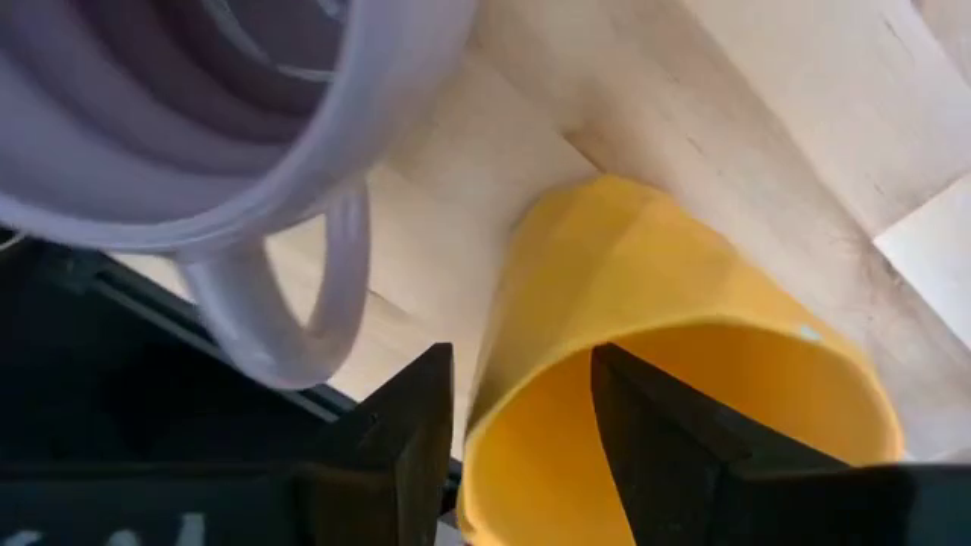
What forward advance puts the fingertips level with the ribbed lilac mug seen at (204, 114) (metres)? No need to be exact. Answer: Roughly 0.02 metres.
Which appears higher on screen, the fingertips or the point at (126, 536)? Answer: The fingertips are higher in the shot.
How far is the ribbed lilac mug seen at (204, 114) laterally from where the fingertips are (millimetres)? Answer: 73 millimetres left or so.
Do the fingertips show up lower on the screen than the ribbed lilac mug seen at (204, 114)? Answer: Yes.
